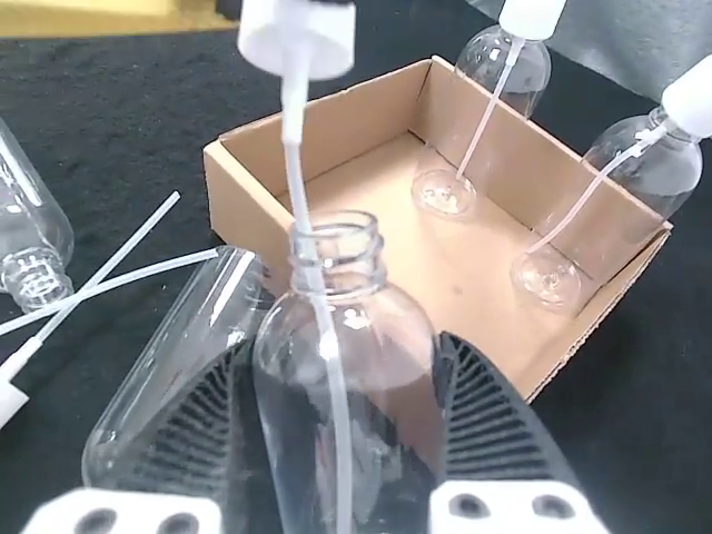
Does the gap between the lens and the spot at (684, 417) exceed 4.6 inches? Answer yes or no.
yes

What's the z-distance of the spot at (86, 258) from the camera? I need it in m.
0.216 metres

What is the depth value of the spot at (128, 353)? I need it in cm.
19.8 centimetres

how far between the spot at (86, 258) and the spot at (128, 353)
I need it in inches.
1.9 inches

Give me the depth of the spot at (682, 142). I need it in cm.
18.5 centimetres

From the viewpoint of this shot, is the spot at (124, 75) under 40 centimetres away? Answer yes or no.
yes

